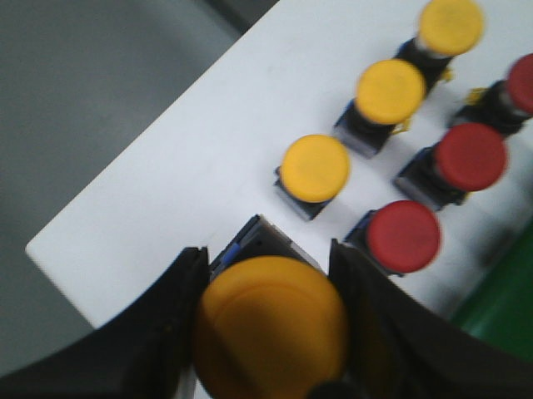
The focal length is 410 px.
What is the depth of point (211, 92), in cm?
31.3
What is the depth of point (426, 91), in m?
0.28
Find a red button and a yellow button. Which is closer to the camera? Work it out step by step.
Red button: pixel (404, 230), depth ≈ 21.5 cm
Yellow button: pixel (450, 27), depth ≈ 23.7 cm
Compare the depths: 21.5 < 23.7
Closer to the camera: red button
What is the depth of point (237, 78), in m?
0.32
